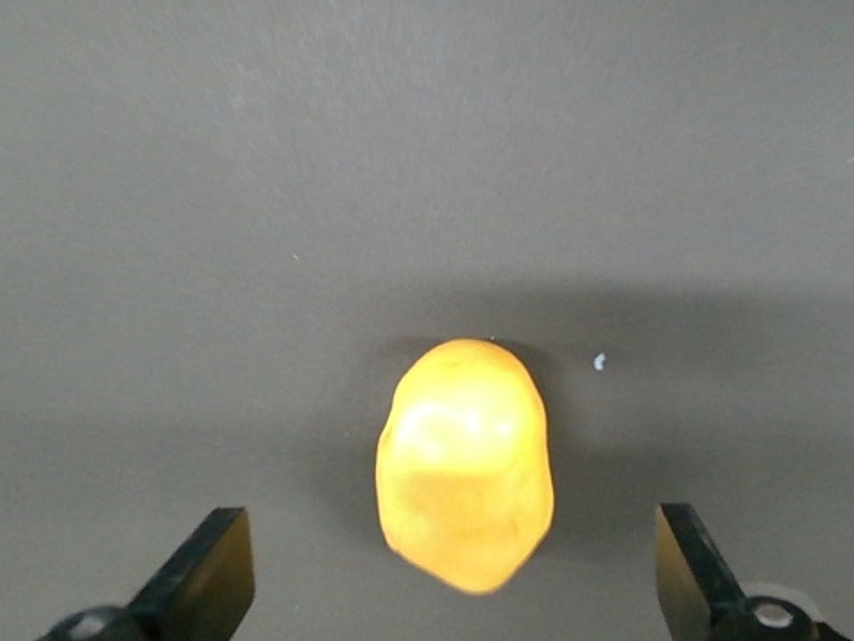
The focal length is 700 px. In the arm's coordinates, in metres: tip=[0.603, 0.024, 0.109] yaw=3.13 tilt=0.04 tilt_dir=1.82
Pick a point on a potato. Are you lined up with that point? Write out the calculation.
Potato: at (464, 461)
Going straight down, the gripper lands at: (466, 452)
Gap right in the image ≈ -0.001 m
Gap up in the image ≈ -0.003 m
Image right, in the arm's axes = (cos(yaw), sin(yaw)) = (cos(3.13), sin(3.13)) = (-1.000, 0.012)
Image up, in the arm's axes = (-sin(yaw), cos(yaw)) = (-0.012, -1.000)
Move = gap right · image right + gap up · image up = -0.001 · (-1.000, 0.012) + (-0.003) · (-0.012, -1.000) = (0.001, 0.003) m
Goal = tip + move = (0.603, 0.024) + (0.001, 0.003) = (0.604, 0.027) m
Length of the move = √(0.001² + 0.003²) = 0.003 m
Lined up (within 0.02 m)? 0.003 < 0.02, so yes
